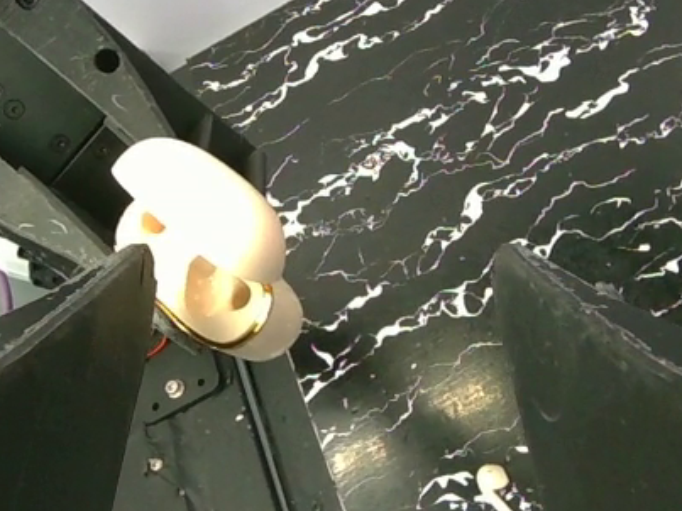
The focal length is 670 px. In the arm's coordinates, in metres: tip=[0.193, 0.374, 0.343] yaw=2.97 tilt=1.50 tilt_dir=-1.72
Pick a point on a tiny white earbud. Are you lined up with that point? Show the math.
Tiny white earbud: at (495, 479)
Spot straight below the gripper: (506, 498)
Offset right in the image ≈ -0.005 m
Offset up in the image ≈ 0.010 m
Image right, in the arm's axes = (cos(yaw), sin(yaw)) = (cos(2.97), sin(2.97)) = (-0.985, 0.171)
Image up, in the arm's axes = (-sin(yaw), cos(yaw)) = (-0.171, -0.985)
Move = offset right × image right + offset up × image up = -0.005 × (-0.985, 0.171) + 0.010 × (-0.171, -0.985) = (0.003, -0.011) m
Target = tip + move = (0.193, 0.374) + (0.003, -0.011) = (0.196, 0.363) m
Length of the move = √(0.003² + (-0.011)²) = 0.011 m
Lined up (within 0.02 m)? 0.011 < 0.02, so yes
